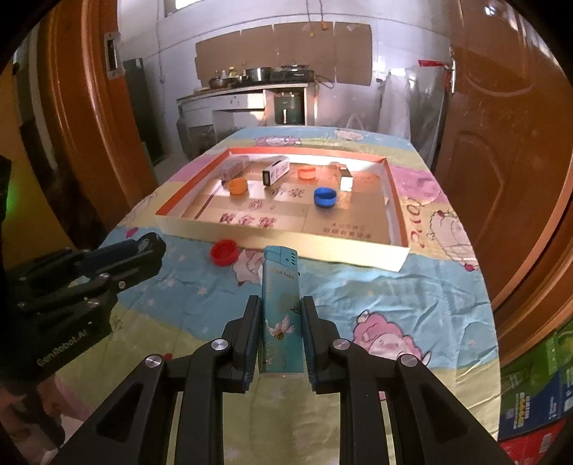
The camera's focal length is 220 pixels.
(1) Say which is more distant from the camera: the cartoon-print quilt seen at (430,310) or the red cap seen at (224,254). Reply in plain English.
Solution: In terms of distance to the camera, between the cartoon-print quilt and the red cap seen at (224,254) the larger belongs to the red cap.
(2) depth from camera for the teal lighter
(Unit: cm) Reply in plain English.
Solution: The teal lighter appears at a camera distance of 10.4 cm.
(3) Any idea how wide the red cap seen at (224,254) is? (Unit: cm) Reply in plain English.
Solution: For the red cap seen at (224,254), the width is 3.0 cm.
